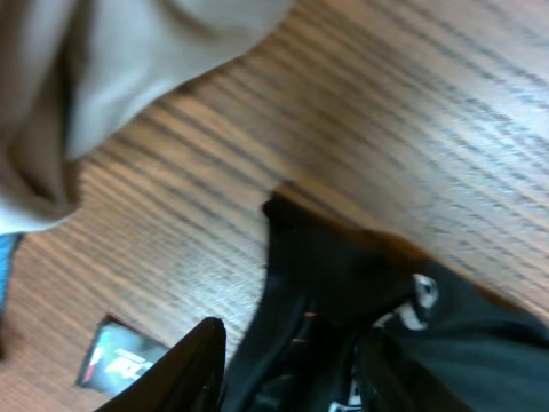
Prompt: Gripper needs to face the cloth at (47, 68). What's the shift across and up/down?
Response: Left 0.040 metres and up 0.066 metres.

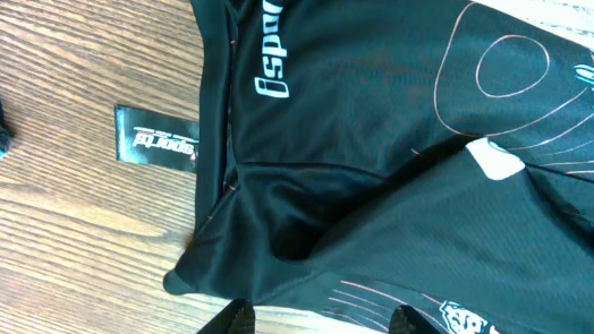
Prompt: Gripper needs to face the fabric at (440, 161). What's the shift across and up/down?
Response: Right 0.054 metres and up 0.009 metres.

